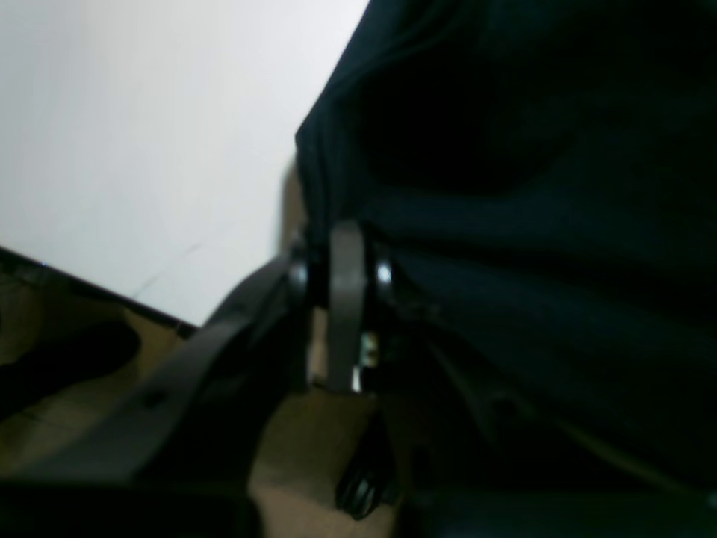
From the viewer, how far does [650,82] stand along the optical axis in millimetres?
158

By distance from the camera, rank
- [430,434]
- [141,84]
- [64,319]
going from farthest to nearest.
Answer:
[64,319] → [141,84] → [430,434]

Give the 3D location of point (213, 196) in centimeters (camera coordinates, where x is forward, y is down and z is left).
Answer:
(14.9, -2.7, 5.5)

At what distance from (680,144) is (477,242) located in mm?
84

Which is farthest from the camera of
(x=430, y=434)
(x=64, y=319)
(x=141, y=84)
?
(x=64, y=319)

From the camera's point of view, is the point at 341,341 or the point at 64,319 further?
the point at 64,319

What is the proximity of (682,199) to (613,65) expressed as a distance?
5.5 cm

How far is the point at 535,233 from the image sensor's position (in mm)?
146

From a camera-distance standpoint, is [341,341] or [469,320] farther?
[469,320]

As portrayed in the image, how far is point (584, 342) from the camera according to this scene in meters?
0.149

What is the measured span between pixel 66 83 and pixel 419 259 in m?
0.146

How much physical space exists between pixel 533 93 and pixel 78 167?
17.3cm

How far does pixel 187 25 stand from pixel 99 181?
0.218ft

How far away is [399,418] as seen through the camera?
3.66 inches

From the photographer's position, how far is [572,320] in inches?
5.85

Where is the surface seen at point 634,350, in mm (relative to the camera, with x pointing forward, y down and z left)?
(150, 29, -97)

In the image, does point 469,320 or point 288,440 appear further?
point 288,440

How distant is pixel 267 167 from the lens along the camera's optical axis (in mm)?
150

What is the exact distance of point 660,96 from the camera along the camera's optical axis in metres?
0.158

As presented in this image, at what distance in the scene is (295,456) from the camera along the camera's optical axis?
3.262 ft

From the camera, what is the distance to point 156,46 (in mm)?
144

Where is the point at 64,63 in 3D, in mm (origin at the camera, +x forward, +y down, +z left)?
(142, -77, 109)

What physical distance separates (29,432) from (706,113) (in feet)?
4.166
